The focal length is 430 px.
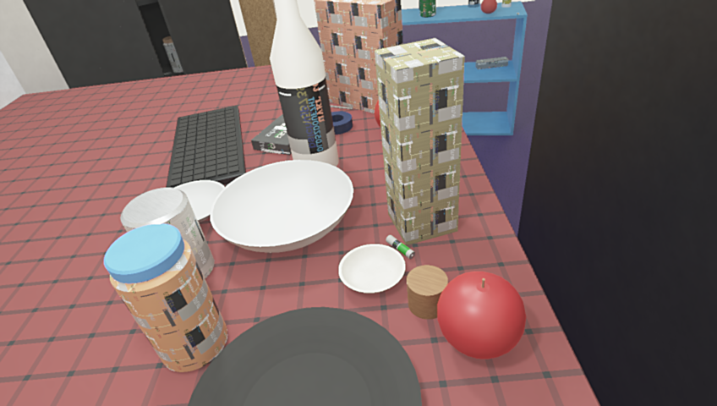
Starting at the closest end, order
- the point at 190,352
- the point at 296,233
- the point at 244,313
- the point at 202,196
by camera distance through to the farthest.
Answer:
the point at 190,352
the point at 244,313
the point at 296,233
the point at 202,196

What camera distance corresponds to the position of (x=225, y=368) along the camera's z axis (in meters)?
0.419

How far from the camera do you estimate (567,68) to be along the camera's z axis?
1.078 metres

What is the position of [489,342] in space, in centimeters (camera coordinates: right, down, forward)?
(11.4, 12.1, 37.5)

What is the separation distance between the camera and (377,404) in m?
0.384

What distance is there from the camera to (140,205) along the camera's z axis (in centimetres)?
49.3

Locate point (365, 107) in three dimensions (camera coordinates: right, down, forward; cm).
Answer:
(1.5, -19.3, 88.0)

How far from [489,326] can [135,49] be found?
170.6 centimetres

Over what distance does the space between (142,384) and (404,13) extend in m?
2.283

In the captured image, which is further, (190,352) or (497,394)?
(190,352)

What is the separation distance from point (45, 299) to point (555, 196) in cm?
118.6

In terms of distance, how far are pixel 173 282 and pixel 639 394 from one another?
98.3cm

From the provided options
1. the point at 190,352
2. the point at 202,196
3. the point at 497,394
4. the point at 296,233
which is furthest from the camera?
the point at 202,196

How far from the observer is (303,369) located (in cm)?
42.3

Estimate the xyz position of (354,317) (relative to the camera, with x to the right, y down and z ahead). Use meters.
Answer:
(-0.004, 0.118, 0.446)

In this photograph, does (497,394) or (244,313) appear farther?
(244,313)

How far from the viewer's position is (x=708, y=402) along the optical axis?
71.2 cm

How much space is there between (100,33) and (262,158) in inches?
47.88

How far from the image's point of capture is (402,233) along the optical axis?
552 millimetres

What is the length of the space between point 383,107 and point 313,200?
207mm

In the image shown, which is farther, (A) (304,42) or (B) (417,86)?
(A) (304,42)

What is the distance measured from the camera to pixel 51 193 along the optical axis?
757 mm

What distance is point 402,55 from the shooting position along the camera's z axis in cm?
44.8
